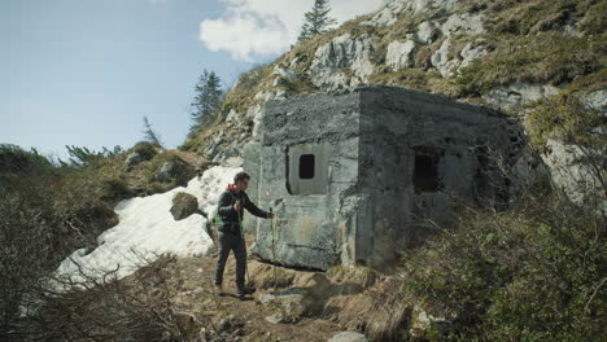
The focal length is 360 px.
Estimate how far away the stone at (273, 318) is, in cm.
448.8
